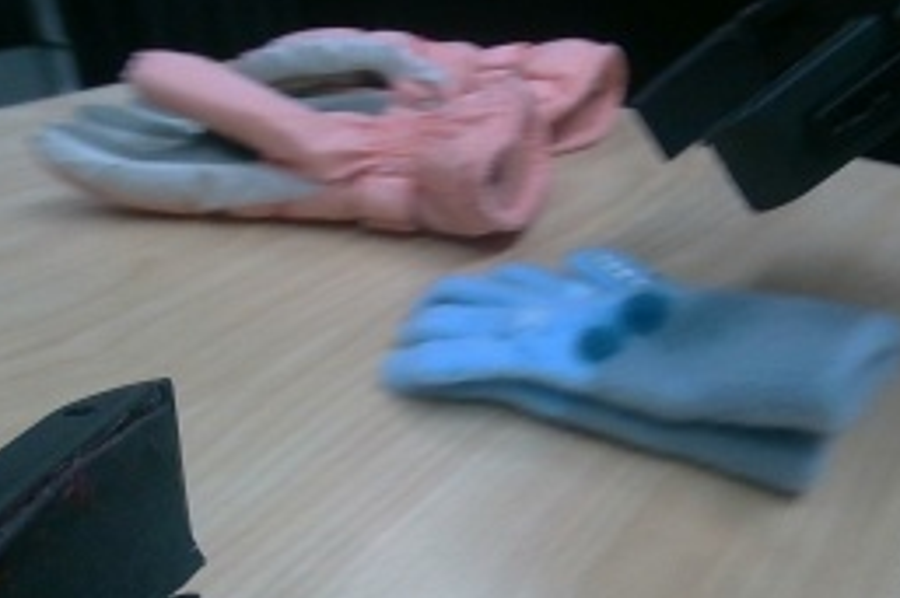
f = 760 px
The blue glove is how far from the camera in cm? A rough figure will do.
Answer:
21 centimeters
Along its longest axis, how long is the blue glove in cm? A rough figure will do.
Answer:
13 centimeters
